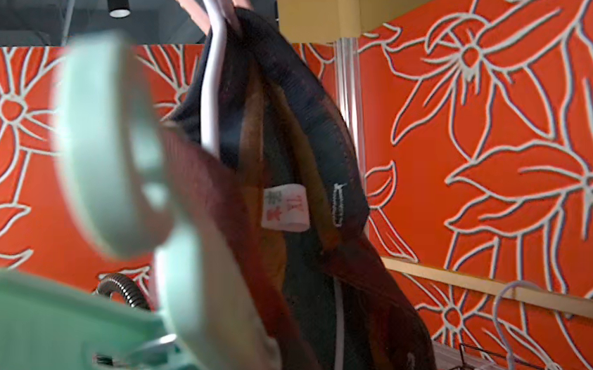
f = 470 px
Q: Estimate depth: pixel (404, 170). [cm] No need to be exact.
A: 90 centimeters
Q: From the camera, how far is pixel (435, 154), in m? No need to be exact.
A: 0.84 meters
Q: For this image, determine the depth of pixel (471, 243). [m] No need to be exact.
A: 0.79 meters
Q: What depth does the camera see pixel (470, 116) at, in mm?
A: 774 millimeters
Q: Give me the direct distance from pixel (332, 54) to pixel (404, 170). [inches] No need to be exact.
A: 10 inches
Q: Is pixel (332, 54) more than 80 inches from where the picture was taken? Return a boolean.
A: false
